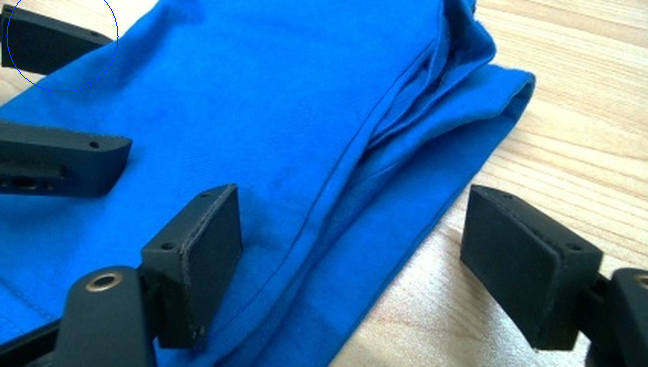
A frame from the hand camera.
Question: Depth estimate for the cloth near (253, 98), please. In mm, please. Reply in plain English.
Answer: From the lens, the cloth near (253, 98) is about 125 mm away.

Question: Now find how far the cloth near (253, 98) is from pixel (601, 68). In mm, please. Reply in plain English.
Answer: The distance of pixel (601, 68) from the cloth near (253, 98) is about 145 mm.

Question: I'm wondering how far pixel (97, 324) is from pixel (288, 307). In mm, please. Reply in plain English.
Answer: The 3D distance between pixel (288, 307) and pixel (97, 324) comes to 43 mm.

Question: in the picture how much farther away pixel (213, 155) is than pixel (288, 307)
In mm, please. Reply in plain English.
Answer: The front-to-back separation from pixel (288, 307) back to pixel (213, 155) is 26 mm.

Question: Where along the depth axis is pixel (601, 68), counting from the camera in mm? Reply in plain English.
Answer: The camera sees pixel (601, 68) at a depth of 139 mm.

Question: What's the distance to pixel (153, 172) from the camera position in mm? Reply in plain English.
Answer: From where the picture was taken, pixel (153, 172) is about 107 mm away.

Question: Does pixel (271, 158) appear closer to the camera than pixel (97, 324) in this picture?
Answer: no

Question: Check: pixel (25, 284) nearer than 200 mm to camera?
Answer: yes

